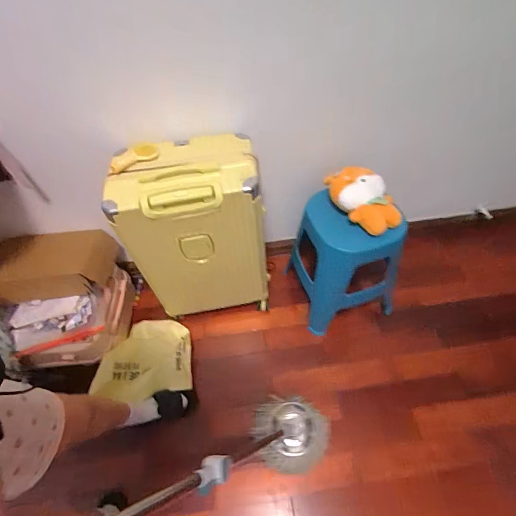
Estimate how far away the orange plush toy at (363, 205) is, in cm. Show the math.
Edge pixels: (345, 167), (381, 234)
True span ≈ 23.7 cm
Span in pixels = √((381 - 345)² + (234 - 167)²) = 76 px
Focal length ≈ 320 px
Distance = focal length × true span / span in pixels = 320 × 23.7 / 76 = 99.8 cm
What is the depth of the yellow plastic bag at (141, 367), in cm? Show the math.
Edge pixels: (89, 388), (192, 388)
True span ≈ 38.8 cm
Span in pixels = 192 - 89 = 103 px
Distance = focal length × true span / span in pixels = 320 × 38.8 / 103 = 120.5 cm
